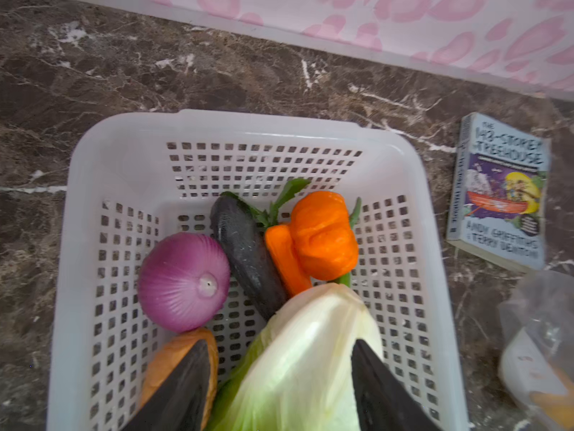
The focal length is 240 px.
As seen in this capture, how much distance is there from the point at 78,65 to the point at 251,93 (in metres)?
0.184

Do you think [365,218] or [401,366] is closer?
[401,366]

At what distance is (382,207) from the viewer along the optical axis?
0.786ft

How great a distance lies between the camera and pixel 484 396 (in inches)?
12.73

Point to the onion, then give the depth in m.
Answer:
(184, 281), 0.179 m

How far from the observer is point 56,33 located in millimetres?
247

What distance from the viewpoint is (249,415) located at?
153mm

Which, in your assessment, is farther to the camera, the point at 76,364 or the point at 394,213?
the point at 394,213

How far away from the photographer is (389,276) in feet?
0.779

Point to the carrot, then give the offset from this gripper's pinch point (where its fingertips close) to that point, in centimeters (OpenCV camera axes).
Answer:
(285,257), offset (0.2, -1.3, 13.6)

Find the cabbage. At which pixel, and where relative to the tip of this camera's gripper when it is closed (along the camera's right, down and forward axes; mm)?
(309,320), offset (19, 18, 74)

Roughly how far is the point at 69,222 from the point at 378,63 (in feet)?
1.364

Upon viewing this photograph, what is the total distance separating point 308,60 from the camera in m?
0.333

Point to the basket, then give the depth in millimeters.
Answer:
(241,126), 176 millimeters

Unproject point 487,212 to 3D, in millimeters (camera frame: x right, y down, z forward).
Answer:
(280, -4, 347)

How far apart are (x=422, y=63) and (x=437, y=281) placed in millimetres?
364

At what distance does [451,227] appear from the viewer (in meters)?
0.342

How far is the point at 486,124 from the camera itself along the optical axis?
379 mm

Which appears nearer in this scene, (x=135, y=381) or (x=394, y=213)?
(x=135, y=381)

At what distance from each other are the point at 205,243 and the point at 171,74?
7.96 inches

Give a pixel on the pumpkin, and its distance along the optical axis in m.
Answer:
(324, 235), 0.209 m

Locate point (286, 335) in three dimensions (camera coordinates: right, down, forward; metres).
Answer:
(-0.001, 0.076, 0.164)
